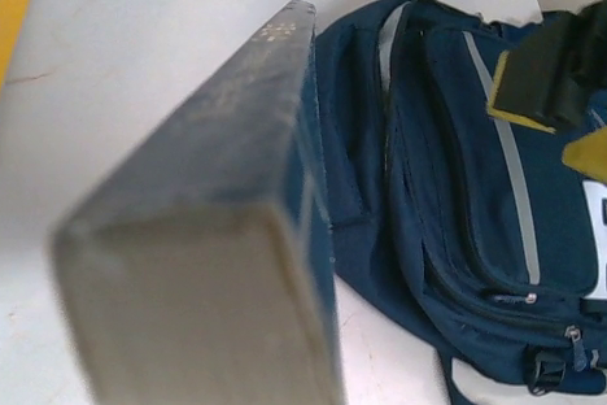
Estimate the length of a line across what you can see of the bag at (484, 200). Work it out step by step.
Physical span: about 39.9 cm
Edges: (368, 5), (599, 393)
Apparent span = sqrt((599 - 368)^2 + (393 - 5)^2) = 452 px
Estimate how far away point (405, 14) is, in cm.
38.4
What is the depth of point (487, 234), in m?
0.365
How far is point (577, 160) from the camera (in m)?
0.354
